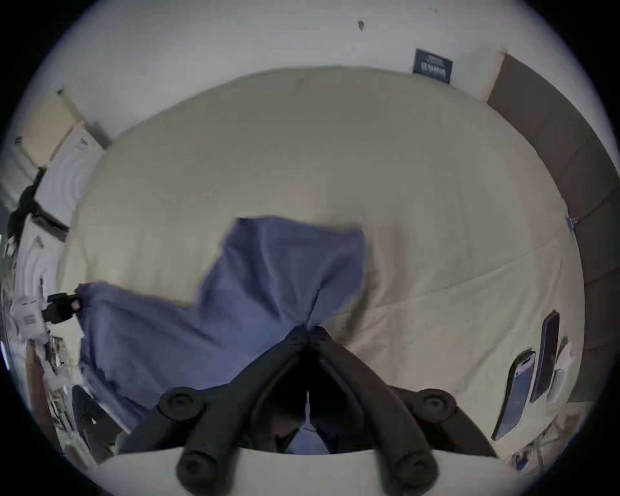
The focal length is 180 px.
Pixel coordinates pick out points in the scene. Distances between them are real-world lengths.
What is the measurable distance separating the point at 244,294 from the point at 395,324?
156 millimetres

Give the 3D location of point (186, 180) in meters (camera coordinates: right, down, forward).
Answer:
(-0.215, -0.118, 0.257)

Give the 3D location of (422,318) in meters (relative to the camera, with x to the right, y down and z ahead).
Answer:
(0.114, 0.072, 0.156)

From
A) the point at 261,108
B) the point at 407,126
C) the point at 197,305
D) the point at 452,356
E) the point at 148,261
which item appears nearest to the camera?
the point at 452,356

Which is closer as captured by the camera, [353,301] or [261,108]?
[353,301]

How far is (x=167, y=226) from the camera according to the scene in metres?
0.23

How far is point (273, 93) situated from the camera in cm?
35.5

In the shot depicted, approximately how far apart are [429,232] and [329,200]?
12.4 centimetres

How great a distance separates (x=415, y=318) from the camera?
157 millimetres

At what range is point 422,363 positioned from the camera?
0.14 meters

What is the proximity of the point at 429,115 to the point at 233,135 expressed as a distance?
16.28 inches

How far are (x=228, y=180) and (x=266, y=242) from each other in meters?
0.13

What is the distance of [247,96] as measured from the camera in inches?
14.75

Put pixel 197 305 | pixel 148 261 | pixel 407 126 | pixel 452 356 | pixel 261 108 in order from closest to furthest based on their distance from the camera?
pixel 452 356 < pixel 197 305 < pixel 148 261 < pixel 407 126 < pixel 261 108

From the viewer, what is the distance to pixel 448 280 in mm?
163

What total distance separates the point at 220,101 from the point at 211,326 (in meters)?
0.60

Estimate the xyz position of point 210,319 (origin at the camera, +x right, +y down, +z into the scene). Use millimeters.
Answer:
(-116, 83, 184)

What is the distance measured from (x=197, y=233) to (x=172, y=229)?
57 mm

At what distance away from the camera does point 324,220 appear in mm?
202

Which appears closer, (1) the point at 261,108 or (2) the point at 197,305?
(2) the point at 197,305

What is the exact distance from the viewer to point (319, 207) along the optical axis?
0.21 m

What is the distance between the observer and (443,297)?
15.9cm

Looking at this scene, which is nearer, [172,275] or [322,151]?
[172,275]
